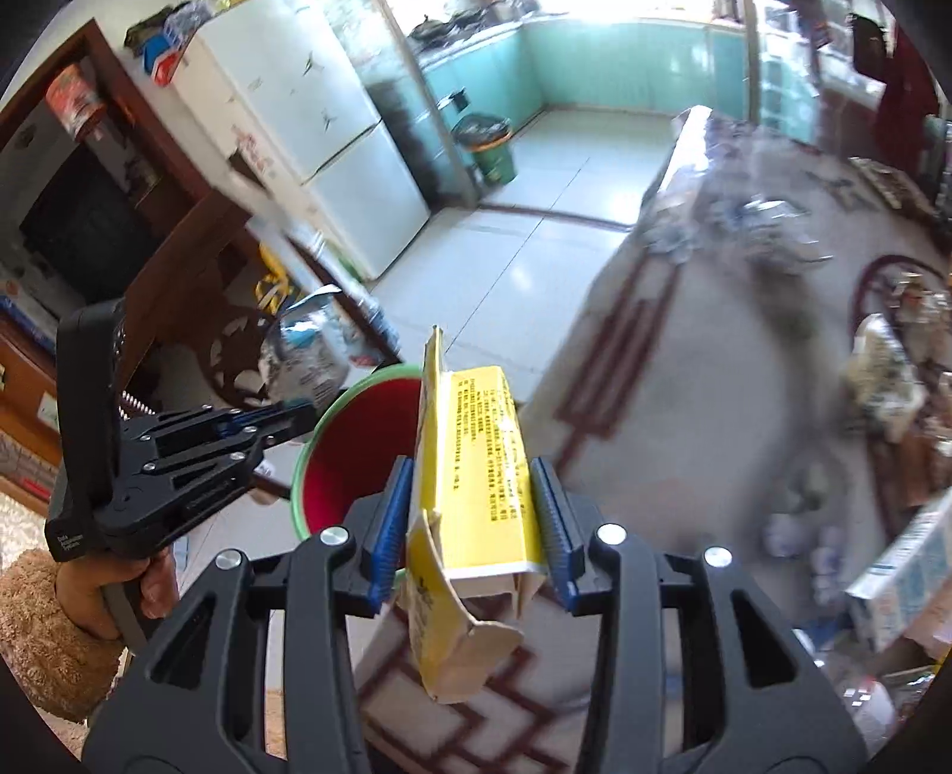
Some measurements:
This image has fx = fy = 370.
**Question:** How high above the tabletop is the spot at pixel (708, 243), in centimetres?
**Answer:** 0.0 centimeters

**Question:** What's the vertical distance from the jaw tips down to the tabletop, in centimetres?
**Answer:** 11.0 centimeters

